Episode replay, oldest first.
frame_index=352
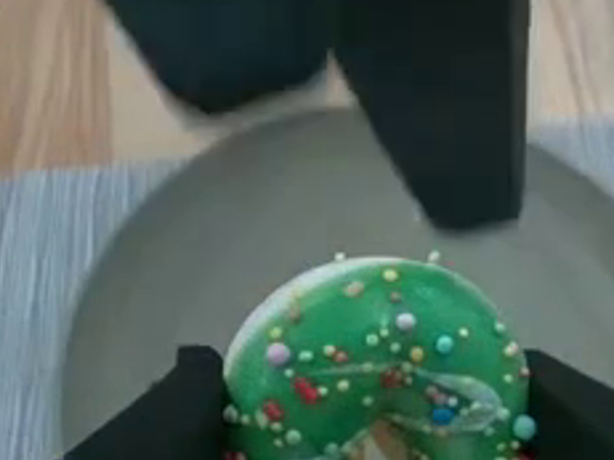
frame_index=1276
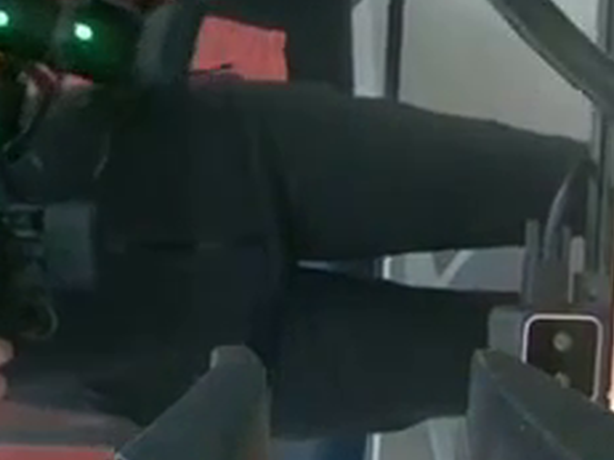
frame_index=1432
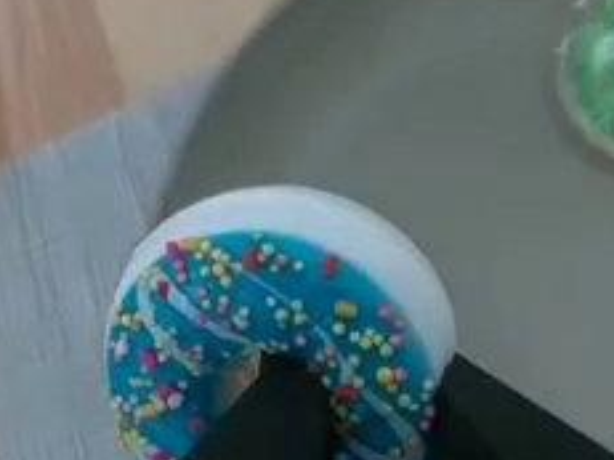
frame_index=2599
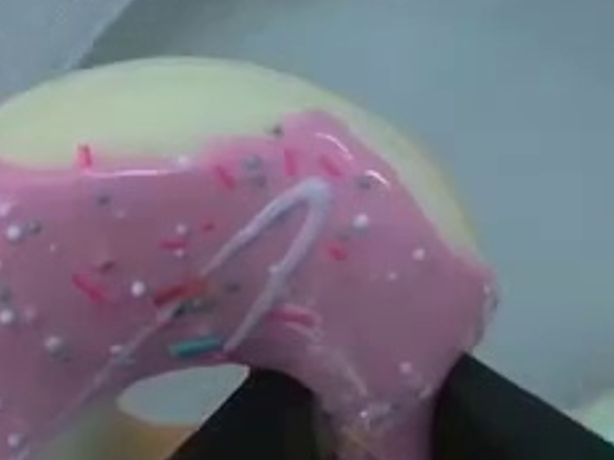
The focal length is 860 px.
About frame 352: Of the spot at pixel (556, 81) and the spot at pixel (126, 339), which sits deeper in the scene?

The spot at pixel (556, 81) is deeper.

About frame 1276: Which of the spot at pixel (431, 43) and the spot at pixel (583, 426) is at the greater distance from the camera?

The farther one is the spot at pixel (431, 43).

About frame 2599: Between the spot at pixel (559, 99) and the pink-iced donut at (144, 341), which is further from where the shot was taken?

I'd go with the spot at pixel (559, 99).

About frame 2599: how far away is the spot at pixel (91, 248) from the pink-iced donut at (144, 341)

Looks like 0.5 in.

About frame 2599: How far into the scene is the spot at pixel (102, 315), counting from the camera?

Somewhere near 3.4 in.

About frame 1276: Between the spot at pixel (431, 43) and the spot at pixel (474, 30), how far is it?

Around 6.4 in, point to point.

